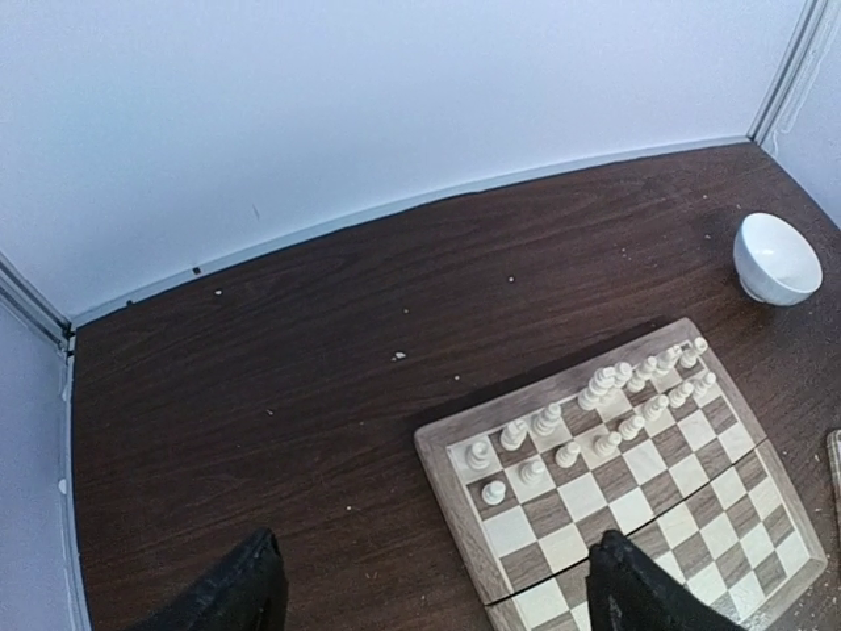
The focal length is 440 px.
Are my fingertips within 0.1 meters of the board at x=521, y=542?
No

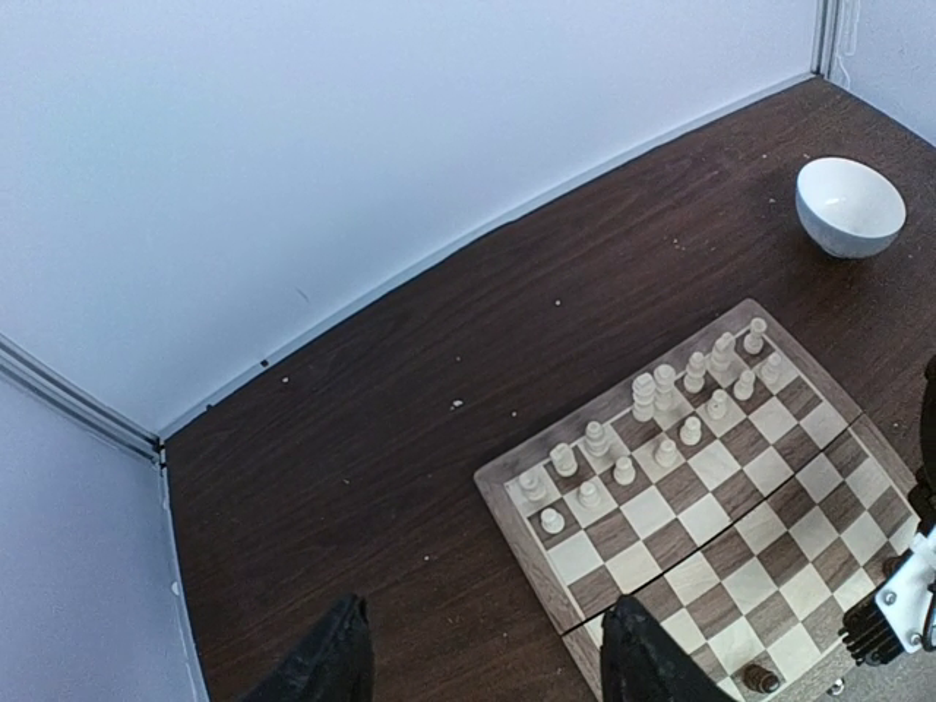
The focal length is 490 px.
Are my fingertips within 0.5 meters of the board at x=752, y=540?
Yes

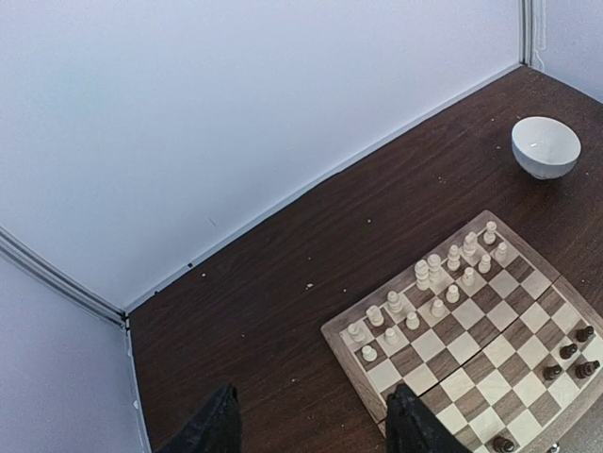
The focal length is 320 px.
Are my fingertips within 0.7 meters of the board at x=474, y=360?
Yes

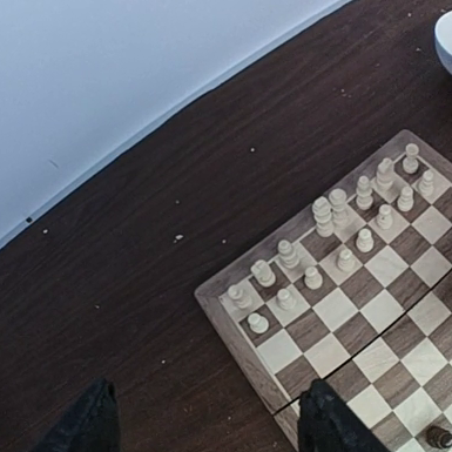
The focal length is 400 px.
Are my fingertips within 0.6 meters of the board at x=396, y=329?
Yes

